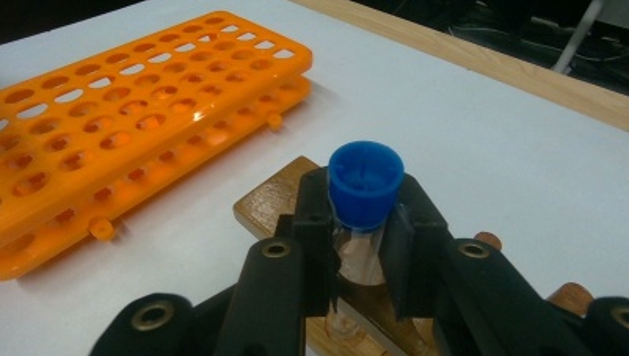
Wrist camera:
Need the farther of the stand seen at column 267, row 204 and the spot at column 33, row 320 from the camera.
the spot at column 33, row 320

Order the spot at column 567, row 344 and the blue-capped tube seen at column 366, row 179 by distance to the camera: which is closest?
the spot at column 567, row 344

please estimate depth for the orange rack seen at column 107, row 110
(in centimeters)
21.7 cm

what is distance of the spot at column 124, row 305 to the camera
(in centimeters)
18.3 cm

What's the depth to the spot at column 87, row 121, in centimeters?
21.0 cm

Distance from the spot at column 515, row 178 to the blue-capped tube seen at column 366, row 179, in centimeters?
20.2 cm

